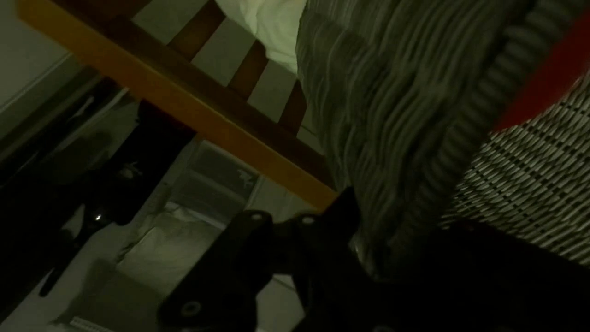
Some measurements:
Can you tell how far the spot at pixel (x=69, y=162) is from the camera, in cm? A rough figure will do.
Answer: 148 cm
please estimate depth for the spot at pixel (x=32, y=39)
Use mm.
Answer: 1104 mm
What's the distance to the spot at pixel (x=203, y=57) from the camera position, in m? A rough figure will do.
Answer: 0.53 m
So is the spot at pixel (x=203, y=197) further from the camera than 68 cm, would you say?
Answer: yes
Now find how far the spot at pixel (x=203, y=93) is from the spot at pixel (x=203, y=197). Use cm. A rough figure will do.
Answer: 108 cm
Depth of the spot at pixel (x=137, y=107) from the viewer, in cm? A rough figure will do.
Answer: 179 cm
